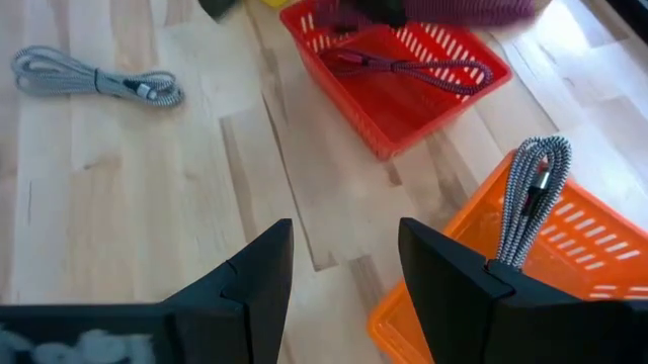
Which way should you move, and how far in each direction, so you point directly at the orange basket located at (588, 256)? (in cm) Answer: right: 16.7 cm, then down: 6.8 cm
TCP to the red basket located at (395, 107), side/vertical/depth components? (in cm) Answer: right: 5.3 cm, then up: 1.4 cm, then forward: 19.7 cm
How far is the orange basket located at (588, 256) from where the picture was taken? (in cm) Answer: ~21.7 cm
